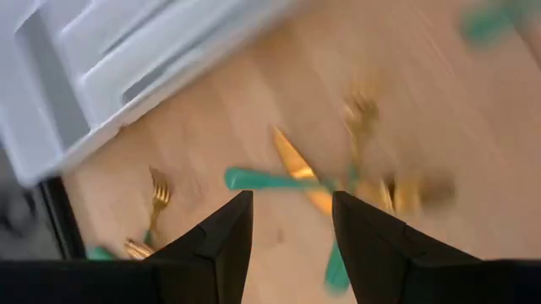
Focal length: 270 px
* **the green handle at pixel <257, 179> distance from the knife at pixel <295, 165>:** 0.040m
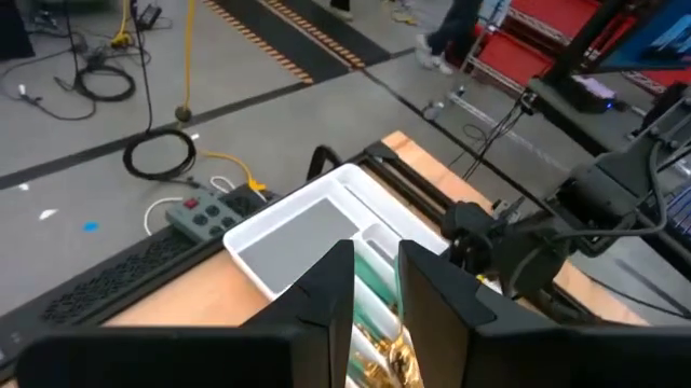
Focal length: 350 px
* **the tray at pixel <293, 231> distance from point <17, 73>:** 2.083m
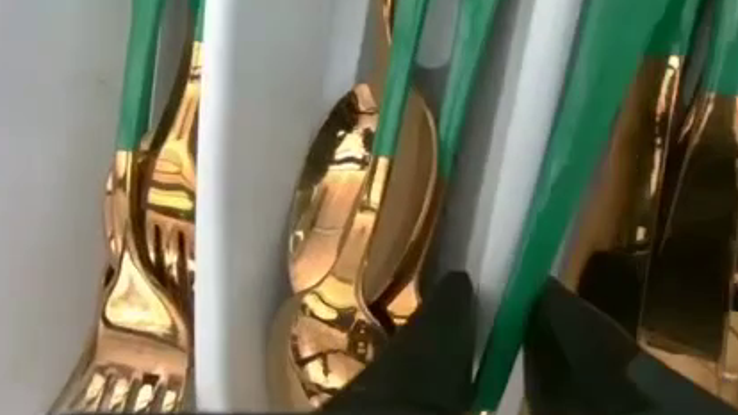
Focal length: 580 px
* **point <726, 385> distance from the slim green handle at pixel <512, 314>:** 0.042m
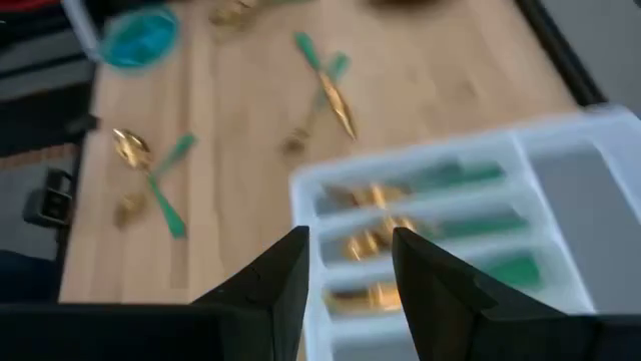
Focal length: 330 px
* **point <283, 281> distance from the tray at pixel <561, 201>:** 0.408m
